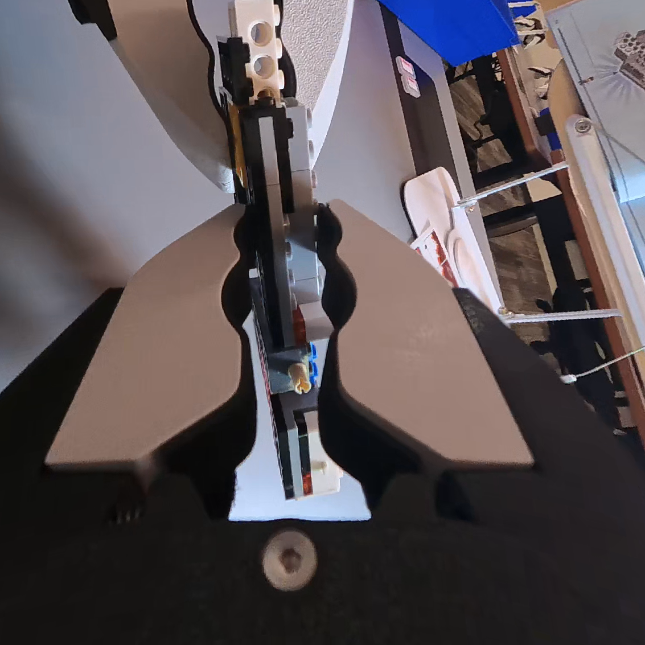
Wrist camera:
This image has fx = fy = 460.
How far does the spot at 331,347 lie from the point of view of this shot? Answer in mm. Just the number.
83
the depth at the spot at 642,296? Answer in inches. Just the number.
15.5
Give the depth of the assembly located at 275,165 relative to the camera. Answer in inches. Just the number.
4.1
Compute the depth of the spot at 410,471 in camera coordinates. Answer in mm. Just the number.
71
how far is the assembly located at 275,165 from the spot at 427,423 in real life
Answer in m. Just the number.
0.067
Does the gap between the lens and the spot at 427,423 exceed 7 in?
Nope
